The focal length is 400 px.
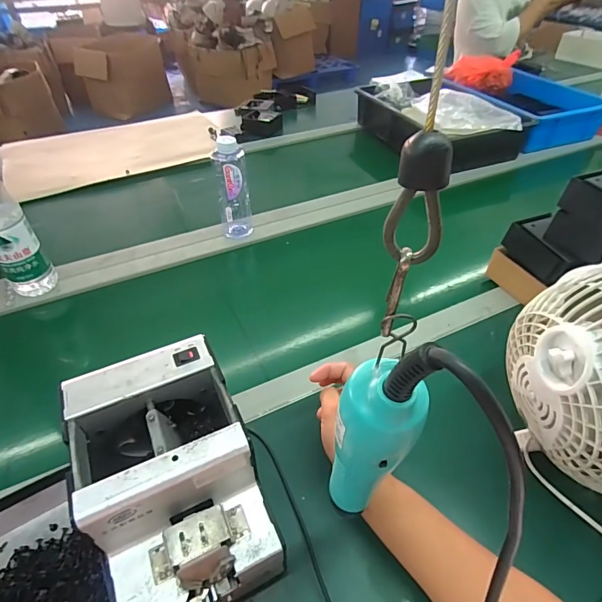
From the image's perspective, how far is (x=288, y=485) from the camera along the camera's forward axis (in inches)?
16.47

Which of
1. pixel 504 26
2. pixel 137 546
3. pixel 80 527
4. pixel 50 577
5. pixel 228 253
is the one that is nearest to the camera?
pixel 80 527

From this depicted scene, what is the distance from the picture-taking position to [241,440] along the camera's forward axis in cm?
29.9

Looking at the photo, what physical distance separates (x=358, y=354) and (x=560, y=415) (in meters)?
0.25

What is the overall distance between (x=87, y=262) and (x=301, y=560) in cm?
56.9

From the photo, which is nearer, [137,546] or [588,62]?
[137,546]

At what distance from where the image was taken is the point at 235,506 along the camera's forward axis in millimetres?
326

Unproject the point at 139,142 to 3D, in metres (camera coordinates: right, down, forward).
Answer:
(-0.468, -0.458, 1.157)

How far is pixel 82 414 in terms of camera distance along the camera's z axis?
1.029 ft

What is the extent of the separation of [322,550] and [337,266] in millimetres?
640

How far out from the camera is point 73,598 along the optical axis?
1.100 feet

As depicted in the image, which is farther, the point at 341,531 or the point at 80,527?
the point at 341,531

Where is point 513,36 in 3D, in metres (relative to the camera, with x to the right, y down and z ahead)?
(0.978, -1.218, 1.839)

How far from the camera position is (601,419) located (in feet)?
1.01

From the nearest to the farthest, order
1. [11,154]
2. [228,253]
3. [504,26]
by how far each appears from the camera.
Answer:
1. [228,253]
2. [11,154]
3. [504,26]

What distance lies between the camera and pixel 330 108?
1.38m

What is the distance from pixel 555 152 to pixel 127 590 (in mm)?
1263

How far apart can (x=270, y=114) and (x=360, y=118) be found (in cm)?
26.0

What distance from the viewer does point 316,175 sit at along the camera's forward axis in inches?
53.46

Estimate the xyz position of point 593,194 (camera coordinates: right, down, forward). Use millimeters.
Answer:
(353, -128, 483)

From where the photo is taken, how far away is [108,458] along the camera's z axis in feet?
1.16

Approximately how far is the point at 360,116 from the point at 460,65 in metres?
0.35

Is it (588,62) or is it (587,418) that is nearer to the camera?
(587,418)
